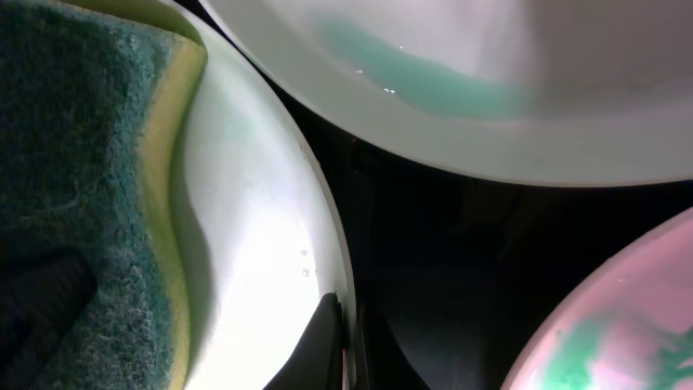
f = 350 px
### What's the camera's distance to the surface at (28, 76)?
Around 0.095 m.

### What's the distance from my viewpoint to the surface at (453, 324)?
About 0.096 m.

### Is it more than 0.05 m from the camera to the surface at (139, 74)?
Yes

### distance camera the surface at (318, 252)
0.094 m or so.

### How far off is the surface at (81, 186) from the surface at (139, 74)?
~0.038 m

